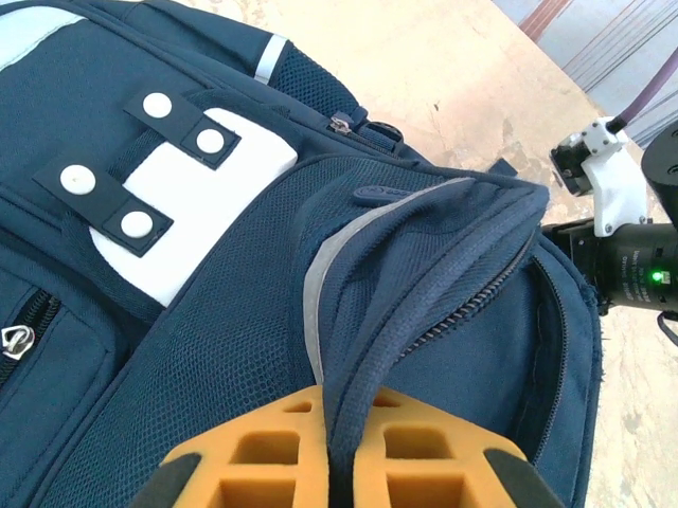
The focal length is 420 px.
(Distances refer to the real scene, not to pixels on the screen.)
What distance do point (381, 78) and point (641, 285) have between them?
297 mm

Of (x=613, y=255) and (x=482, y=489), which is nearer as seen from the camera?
(x=482, y=489)

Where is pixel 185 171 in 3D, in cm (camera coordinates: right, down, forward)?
(-6.9, -3.8, 19.1)

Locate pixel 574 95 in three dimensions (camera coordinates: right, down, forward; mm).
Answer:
(297, -197, 511)

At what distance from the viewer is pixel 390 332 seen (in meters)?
0.072

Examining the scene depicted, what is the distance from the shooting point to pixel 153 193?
0.187 meters

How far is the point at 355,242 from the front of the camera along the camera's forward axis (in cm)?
10.0

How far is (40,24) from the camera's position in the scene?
0.210m

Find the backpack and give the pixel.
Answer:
(191,328)

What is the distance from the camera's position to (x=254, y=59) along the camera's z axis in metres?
0.255

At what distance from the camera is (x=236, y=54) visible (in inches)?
10.06

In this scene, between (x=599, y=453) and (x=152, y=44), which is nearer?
(x=152, y=44)

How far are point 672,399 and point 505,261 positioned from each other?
0.415m

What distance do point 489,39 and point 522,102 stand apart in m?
0.093

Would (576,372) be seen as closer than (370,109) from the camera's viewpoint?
Yes

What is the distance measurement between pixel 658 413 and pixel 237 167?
0.413 meters

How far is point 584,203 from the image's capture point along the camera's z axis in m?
0.444

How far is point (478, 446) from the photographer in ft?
0.210
